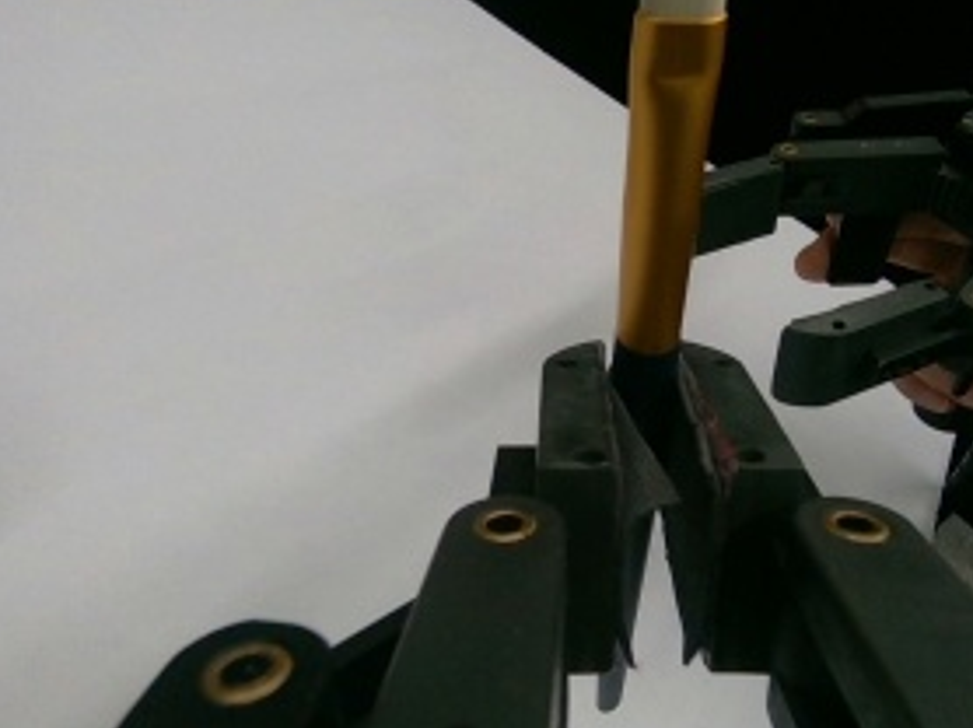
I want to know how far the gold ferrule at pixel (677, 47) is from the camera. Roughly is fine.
7 centimeters

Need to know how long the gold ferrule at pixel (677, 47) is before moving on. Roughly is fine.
4 centimeters

